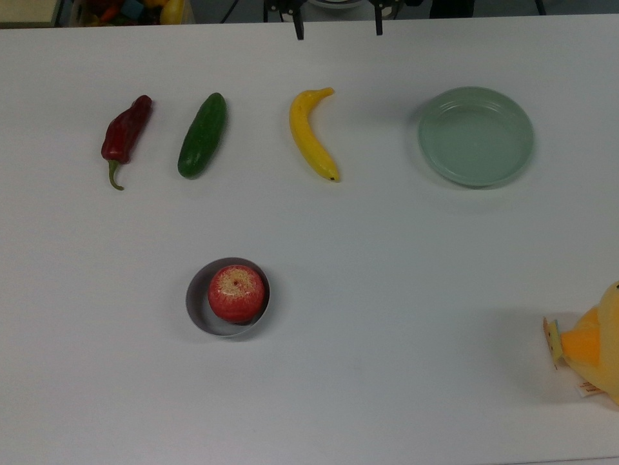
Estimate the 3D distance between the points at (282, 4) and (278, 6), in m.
0.005
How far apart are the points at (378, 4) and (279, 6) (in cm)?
11.0
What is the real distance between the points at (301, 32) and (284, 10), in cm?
3.4
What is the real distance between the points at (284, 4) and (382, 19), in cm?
11.1
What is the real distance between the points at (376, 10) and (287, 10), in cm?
9.8
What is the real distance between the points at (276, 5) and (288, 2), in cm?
1.6
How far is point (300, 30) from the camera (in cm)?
67.1
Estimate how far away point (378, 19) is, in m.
0.66
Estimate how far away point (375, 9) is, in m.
0.64
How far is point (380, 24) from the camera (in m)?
0.67
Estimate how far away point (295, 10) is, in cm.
63.9
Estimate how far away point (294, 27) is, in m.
0.66
